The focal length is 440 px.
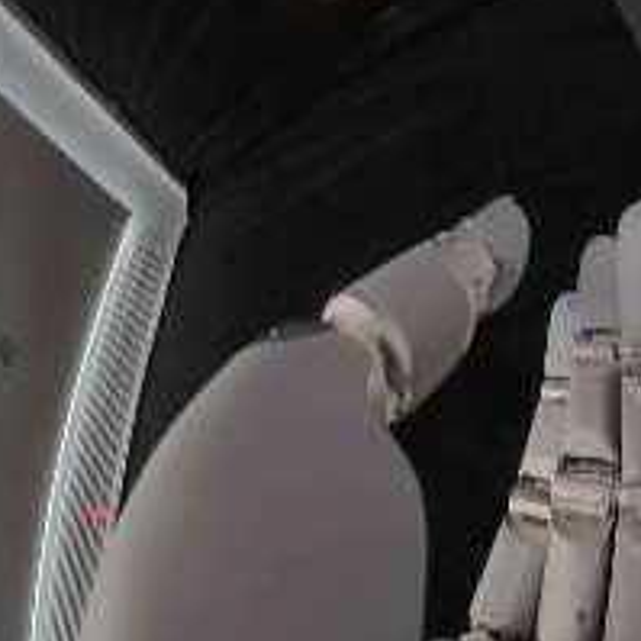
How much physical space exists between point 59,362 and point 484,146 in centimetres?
150.6

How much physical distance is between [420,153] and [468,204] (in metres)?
0.233

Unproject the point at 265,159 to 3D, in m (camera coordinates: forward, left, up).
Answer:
(1.584, 0.208, 0.461)

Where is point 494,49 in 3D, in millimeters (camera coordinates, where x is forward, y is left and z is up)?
(983, -401, 562)

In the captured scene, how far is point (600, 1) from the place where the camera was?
32.01 inches

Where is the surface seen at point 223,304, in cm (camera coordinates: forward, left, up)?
(141.7, 30.8, 4.4)

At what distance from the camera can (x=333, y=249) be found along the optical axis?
111.2cm

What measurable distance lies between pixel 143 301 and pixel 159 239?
0.760ft

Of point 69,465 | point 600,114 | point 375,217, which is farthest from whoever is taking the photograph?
point 69,465

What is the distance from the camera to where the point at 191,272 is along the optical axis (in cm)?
169.7

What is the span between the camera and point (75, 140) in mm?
1723

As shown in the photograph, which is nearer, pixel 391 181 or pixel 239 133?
pixel 391 181

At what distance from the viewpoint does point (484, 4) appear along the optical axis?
1.076 m

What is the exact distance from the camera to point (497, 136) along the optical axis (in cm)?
87.4

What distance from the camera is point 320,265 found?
1.124 m

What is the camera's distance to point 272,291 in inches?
48.93

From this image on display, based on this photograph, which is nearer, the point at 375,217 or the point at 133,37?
the point at 375,217

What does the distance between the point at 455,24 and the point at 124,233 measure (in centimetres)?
139.2

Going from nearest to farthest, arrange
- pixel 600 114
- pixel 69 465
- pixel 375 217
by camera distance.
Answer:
pixel 600 114, pixel 375 217, pixel 69 465

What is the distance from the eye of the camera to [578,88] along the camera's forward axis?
774 mm

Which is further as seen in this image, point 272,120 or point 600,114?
point 272,120

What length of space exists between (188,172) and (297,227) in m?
0.909

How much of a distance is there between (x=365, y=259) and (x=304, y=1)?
2.327 feet
